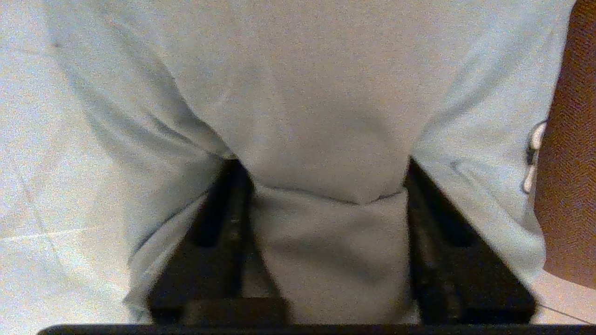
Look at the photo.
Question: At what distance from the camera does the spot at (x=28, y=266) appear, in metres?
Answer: It's about 0.161 metres away.

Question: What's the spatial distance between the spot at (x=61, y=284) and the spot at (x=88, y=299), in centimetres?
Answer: Straight line: 1.9 centimetres.

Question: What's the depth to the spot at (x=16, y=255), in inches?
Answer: It's 6.2 inches away.

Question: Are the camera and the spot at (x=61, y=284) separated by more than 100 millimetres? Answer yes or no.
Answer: Yes

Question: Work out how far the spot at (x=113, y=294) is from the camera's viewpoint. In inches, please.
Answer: Looks like 7.3 inches.

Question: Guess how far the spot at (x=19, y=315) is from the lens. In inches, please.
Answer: 6.5 inches or so.

